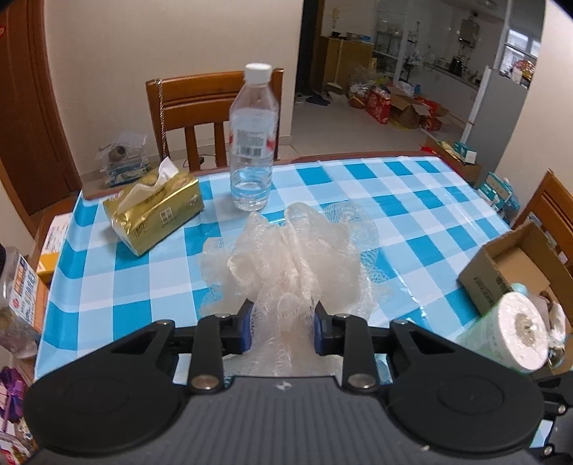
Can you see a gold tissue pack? yes
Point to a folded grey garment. not visible
